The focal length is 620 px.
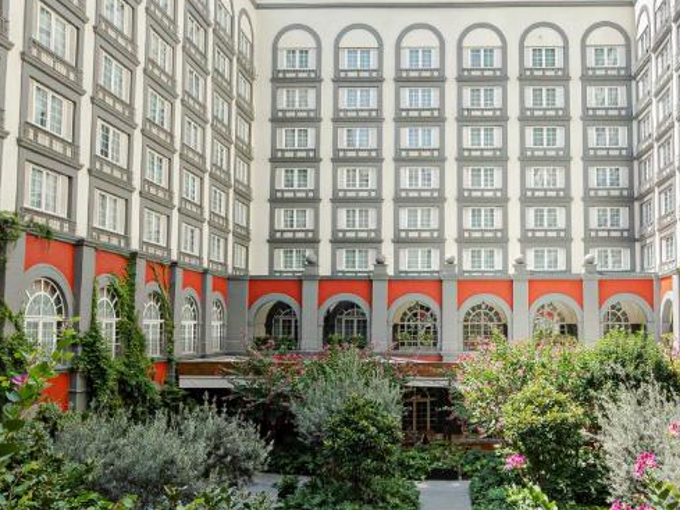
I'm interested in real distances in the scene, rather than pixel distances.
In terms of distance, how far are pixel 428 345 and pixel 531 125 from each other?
1399cm

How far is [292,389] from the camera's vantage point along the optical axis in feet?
64.7

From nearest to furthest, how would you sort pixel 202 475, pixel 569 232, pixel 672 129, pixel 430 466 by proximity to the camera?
pixel 202 475
pixel 430 466
pixel 672 129
pixel 569 232

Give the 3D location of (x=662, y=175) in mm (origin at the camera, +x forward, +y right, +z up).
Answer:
(29546, 16345, 4032)

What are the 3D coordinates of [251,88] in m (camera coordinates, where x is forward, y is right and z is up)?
(37.09, -4.67, 9.36)

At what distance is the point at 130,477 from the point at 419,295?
2290cm

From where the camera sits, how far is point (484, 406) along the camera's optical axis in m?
16.7

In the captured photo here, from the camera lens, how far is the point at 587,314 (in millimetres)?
30699

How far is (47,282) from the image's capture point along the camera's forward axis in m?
20.2

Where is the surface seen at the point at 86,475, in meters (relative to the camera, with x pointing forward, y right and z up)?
(9.09, -3.36, -3.04)

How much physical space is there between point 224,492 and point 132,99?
2084 centimetres

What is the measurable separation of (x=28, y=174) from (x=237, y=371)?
8.64 meters

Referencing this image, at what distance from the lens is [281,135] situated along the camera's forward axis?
3762 cm

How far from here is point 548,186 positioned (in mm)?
34513

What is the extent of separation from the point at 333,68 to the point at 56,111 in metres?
19.4

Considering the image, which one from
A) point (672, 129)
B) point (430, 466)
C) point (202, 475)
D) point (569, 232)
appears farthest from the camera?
point (569, 232)

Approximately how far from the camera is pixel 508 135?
35.2 meters

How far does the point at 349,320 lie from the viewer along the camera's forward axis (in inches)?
1360

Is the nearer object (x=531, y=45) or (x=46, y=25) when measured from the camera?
(x=46, y=25)

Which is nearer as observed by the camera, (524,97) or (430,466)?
(430,466)

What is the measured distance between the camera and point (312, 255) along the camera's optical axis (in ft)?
119

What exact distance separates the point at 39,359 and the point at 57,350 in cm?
17

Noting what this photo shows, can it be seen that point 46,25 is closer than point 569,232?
Yes
